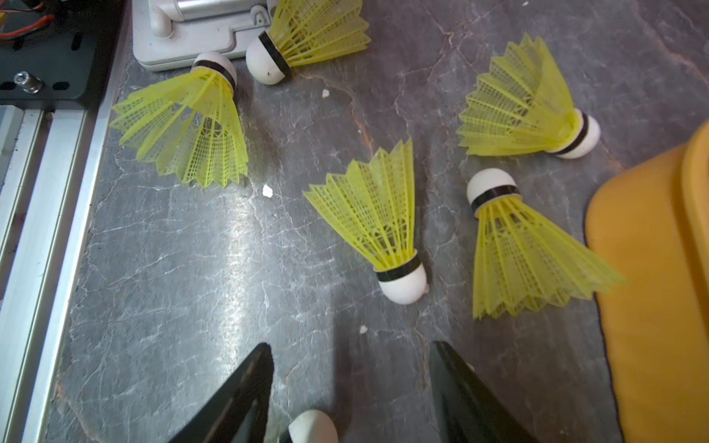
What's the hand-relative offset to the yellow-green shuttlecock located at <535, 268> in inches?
right 3.2, then up 0.8, then forward 1.1
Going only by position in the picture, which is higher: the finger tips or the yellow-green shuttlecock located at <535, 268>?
the yellow-green shuttlecock located at <535, 268>
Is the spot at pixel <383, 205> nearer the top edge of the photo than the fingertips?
yes
